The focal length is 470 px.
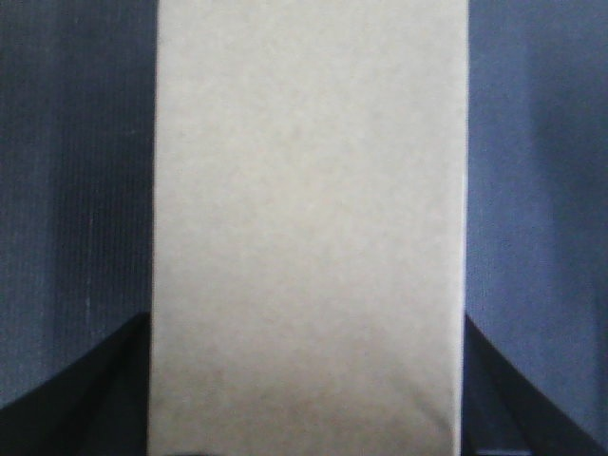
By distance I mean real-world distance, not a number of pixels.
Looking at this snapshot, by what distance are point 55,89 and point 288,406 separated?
21.8 centimetres

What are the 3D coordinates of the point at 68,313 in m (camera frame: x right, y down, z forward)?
(-0.107, 0.050, 0.228)

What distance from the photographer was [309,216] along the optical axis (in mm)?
80

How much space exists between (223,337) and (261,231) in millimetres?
19

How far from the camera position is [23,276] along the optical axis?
8.79 inches

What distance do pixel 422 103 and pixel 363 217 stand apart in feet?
0.072

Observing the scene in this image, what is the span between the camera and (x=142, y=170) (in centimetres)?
24.4

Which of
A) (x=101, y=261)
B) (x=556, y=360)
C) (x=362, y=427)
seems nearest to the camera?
(x=362, y=427)

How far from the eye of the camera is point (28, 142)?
230mm

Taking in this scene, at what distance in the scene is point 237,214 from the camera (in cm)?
8.1

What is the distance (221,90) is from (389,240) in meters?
0.039

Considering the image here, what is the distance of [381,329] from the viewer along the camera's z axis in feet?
0.250

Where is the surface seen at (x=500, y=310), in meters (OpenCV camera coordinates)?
(0.135, 0.065, 0.307)

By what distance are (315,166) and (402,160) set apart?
15 mm

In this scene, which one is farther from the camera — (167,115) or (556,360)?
(556,360)

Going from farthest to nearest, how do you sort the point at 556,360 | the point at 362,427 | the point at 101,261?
1. the point at 556,360
2. the point at 101,261
3. the point at 362,427

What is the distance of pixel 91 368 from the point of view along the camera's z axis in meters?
0.080

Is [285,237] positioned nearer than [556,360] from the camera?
Yes

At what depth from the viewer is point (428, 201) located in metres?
0.079

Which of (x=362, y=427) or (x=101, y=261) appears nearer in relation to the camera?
(x=362, y=427)

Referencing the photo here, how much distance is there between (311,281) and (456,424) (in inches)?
1.24

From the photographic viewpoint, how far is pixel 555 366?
31.8 centimetres

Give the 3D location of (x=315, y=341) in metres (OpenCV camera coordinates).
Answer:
(0.004, 0.021, 0.077)
